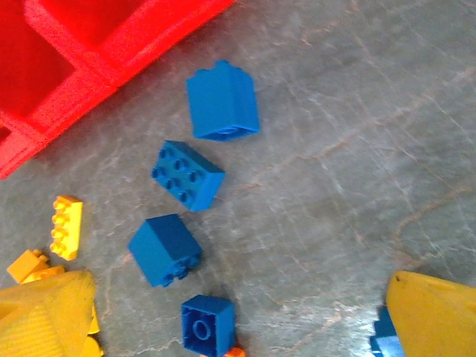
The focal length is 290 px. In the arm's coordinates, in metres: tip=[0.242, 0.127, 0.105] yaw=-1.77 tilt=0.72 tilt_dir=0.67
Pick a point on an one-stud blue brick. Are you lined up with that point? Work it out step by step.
One-stud blue brick: at (207, 315)
Spot straight below the gripper: (329, 234)
Error right in the picture ≈ -0.078 m
Error up in the picture ≈ -0.063 m
Picture right, in the arm's axes = (cos(yaw), sin(yaw)) = (cos(-1.77), sin(-1.77)) = (-0.198, -0.980)
Picture up, in the arm's axes = (-sin(yaw), cos(yaw)) = (0.980, -0.198)
Move = error right × picture right + error up × picture up = -0.078 × (-0.198, -0.980) + (-0.063) × (0.980, -0.198) = (-0.046, 0.089) m
New position = tip + move = (0.242, 0.127) + (-0.046, 0.089) = (0.196, 0.216) m
Length of the move = √((-0.046)² + 0.089²) = 0.100 m
Lined up (within 0.02 m)? 0.100 ≥ 0.02, so no
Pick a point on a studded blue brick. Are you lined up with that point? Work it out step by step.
Studded blue brick: at (385, 345)
Spot straight below the gripper: (329, 234)
Error right in the picture ≈ 0.034 m
Error up in the picture ≈ -0.040 m
Picture right, in the arm's axes = (cos(yaw), sin(yaw)) = (cos(-1.77), sin(-1.77)) = (-0.198, -0.980)
Picture up, in the arm's axes = (-sin(yaw), cos(yaw)) = (0.980, -0.198)
Move = error right × picture right + error up × picture up = 0.034 × (-0.198, -0.980) + (-0.040) × (0.980, -0.198) = (-0.046, -0.025) m
New position = tip + move = (0.242, 0.127) + (-0.046, -0.025) = (0.196, 0.102) m
Length of the move = √((-0.046)² + (-0.025)²) = 0.052 m
Lined up (within 0.02 m)? 0.052 ≥ 0.02, so no
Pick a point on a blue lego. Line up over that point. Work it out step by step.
Blue lego: at (222, 98)
Spot straight below the gripper: (329, 234)
Error right in the picture ≈ -0.053 m
Error up in the picture ≈ 0.079 m
Picture right, in the arm's axes = (cos(yaw), sin(yaw)) = (cos(-1.77), sin(-1.77)) = (-0.198, -0.980)
Picture up, in the arm's axes = (-sin(yaw), cos(yaw)) = (0.980, -0.198)
Move = error right × picture right + error up × picture up = -0.053 × (-0.198, -0.980) + 0.079 × (0.980, -0.198) = (0.088, 0.036) m
New position = tip + move = (0.242, 0.127) + (0.088, 0.036) = (0.330, 0.163) m
Length of the move = √(0.088² + 0.036²) = 0.095 m
Lined up to begin with (within 0.02 m)? 0.095 ≥ 0.02, so no
